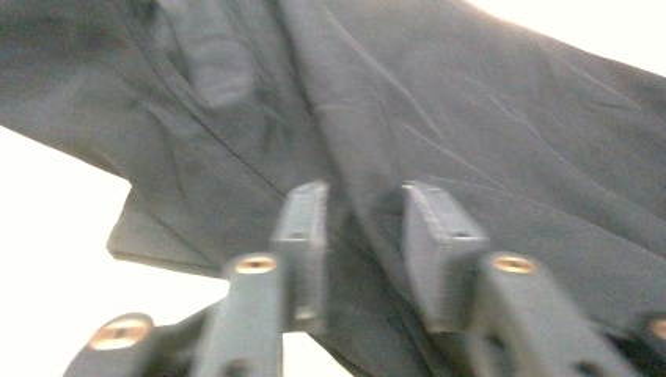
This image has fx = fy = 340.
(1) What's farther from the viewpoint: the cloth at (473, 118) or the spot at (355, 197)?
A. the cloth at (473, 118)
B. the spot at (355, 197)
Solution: A
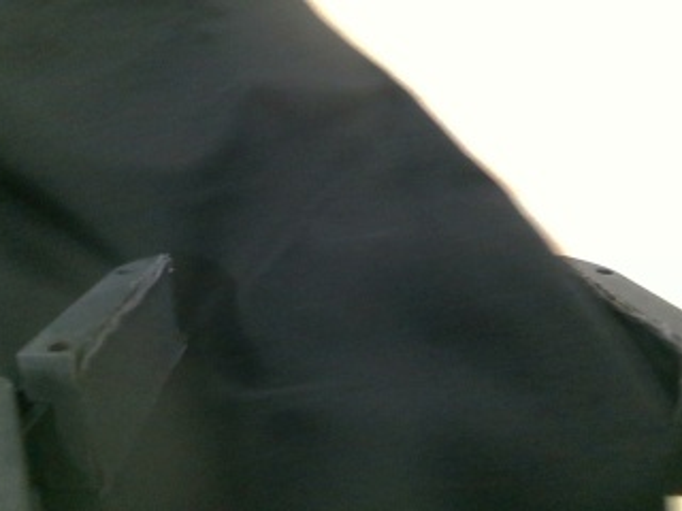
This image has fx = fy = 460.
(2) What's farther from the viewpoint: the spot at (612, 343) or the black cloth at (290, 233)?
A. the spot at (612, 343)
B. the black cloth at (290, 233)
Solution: B
